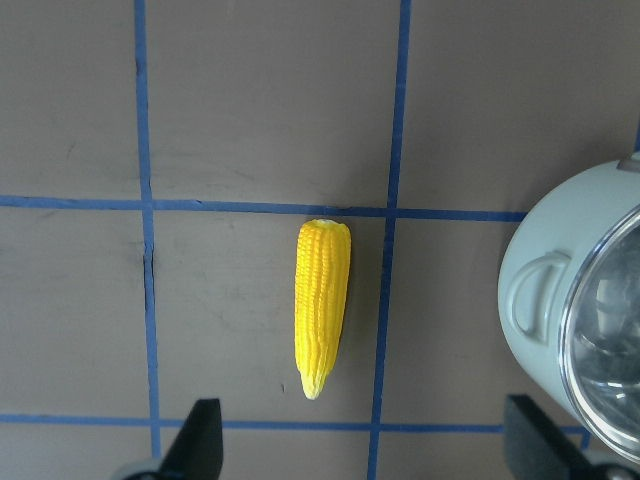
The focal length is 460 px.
**Question:** Is the width of the corn near (323, 239) too great for fingers that open to 10 cm? Answer in JSON.
**Answer:** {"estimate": false}

**Question:** Direction check: does moving the corn near (323, 239) to the lid near (601, 334) mean going left or right in the image? Answer in JSON.
**Answer:** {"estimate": "right"}

**Question:** Which way does the corn near (323, 239) have to go in the picture to reach the lid near (601, 334)? Up or down? Answer in JSON.
**Answer:** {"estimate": "down"}

